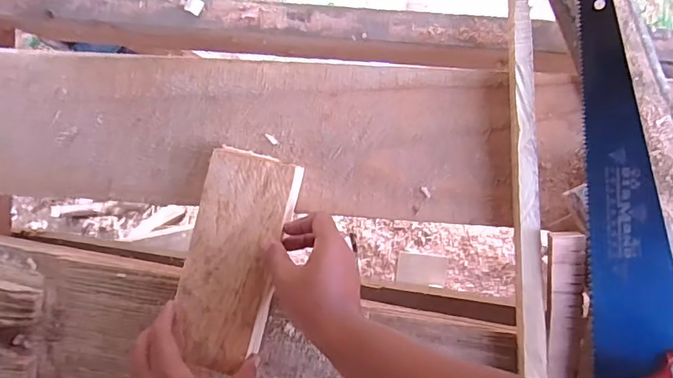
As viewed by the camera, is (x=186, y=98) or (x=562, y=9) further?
(x=186, y=98)

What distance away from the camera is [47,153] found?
601 mm

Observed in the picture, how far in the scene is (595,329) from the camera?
0.423m

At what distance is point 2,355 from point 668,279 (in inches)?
27.56

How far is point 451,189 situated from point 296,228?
0.558 ft

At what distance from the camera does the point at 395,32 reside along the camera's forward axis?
0.543 meters

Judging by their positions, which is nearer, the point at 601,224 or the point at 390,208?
the point at 601,224

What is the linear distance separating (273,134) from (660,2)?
72.40 inches

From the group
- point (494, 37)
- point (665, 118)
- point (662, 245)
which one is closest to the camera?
point (662, 245)

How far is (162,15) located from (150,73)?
80mm

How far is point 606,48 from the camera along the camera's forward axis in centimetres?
40.1

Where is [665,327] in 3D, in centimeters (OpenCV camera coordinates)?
(29.1, 12.3, 38.8)

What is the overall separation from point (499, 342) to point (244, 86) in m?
0.401

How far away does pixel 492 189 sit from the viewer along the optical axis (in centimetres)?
50.0

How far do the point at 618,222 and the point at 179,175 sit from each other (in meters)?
0.467

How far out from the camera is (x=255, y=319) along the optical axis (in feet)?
1.694

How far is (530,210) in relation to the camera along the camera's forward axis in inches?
17.91

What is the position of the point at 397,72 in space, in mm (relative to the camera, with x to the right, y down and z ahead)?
(69, -128, 515)

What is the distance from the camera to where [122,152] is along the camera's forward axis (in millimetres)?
582

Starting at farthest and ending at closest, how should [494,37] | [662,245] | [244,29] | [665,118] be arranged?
[244,29] → [494,37] → [665,118] → [662,245]

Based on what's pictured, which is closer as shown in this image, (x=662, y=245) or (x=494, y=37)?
(x=662, y=245)

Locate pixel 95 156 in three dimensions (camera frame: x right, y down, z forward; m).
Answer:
(-0.273, -0.038, 0.590)

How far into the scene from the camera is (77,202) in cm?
148.3
